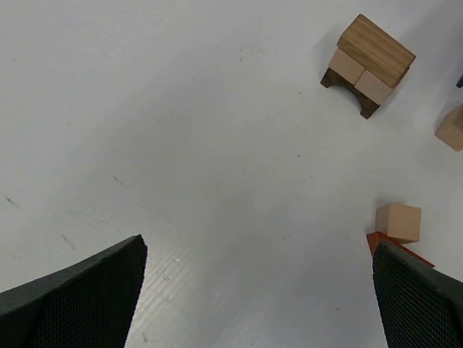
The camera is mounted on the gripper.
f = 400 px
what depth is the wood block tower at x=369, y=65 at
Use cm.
Around 32.6 centimeters.

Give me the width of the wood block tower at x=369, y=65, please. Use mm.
58 millimeters or so.

